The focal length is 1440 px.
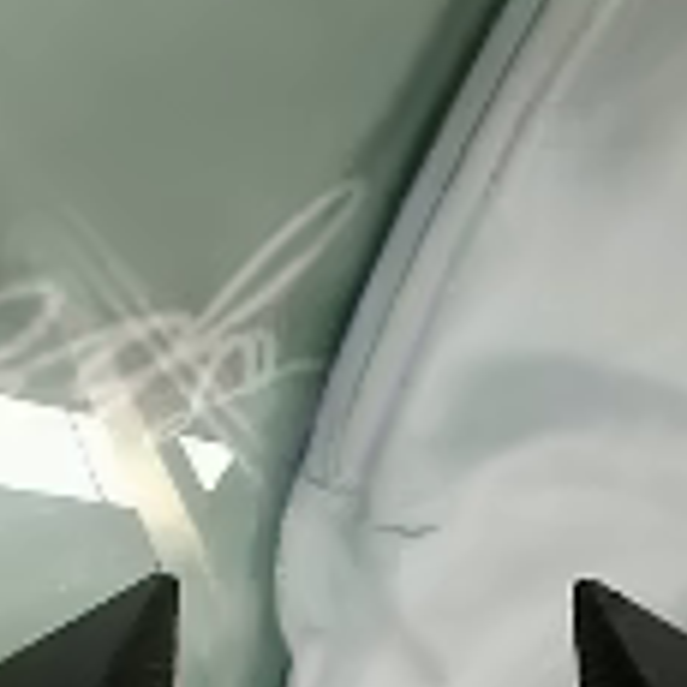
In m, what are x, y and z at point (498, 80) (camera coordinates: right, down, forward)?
(0.022, -0.037, 0.201)

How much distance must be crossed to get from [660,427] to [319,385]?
0.090m

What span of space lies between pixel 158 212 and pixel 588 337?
3.73 inches

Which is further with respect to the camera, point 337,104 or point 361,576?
point 361,576

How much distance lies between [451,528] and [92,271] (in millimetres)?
103

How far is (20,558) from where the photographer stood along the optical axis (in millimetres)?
210

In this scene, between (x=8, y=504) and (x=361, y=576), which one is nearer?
(x=8, y=504)

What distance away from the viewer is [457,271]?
0.725ft

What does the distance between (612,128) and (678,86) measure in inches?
0.51

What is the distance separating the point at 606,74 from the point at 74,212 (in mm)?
82

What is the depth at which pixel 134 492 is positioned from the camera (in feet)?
0.709

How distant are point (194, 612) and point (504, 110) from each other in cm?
10.0

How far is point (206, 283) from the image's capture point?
0.649 ft

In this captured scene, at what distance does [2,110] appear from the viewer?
16.5cm

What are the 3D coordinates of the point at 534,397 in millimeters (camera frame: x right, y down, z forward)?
(34, 10, 253)

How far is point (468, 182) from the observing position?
0.684 feet

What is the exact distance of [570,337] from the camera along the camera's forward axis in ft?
0.814

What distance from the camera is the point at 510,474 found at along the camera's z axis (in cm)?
26.4

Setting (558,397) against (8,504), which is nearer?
(8,504)

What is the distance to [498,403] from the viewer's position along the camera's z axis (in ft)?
0.816

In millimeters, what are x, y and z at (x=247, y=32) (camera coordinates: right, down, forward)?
(-11, -38, 176)
